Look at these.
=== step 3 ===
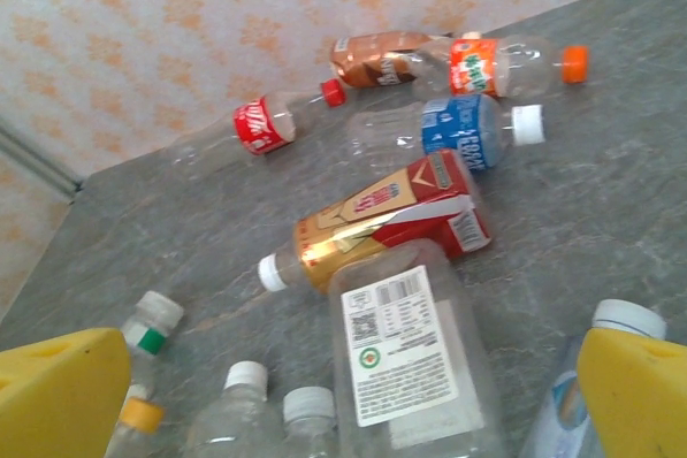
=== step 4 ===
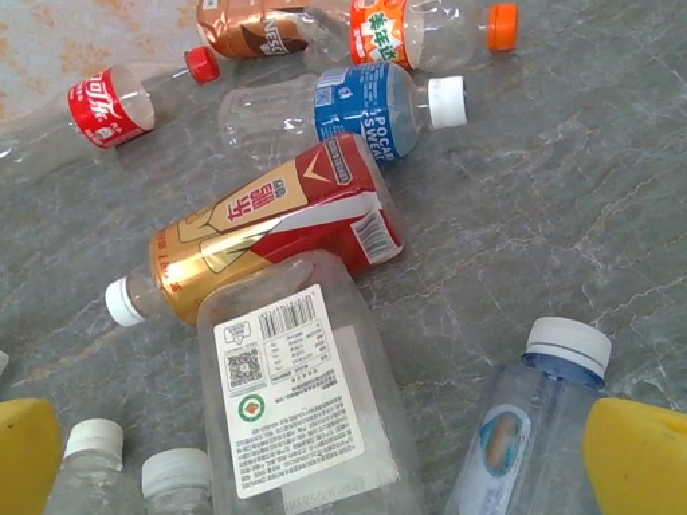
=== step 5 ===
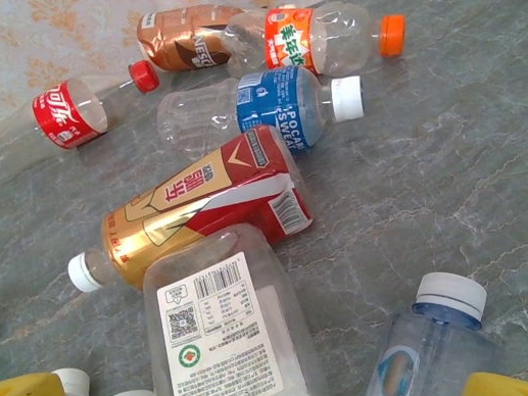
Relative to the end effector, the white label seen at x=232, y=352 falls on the left.
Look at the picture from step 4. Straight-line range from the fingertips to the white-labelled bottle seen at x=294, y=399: 0.149 m.
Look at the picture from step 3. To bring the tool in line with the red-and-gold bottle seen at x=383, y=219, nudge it right.
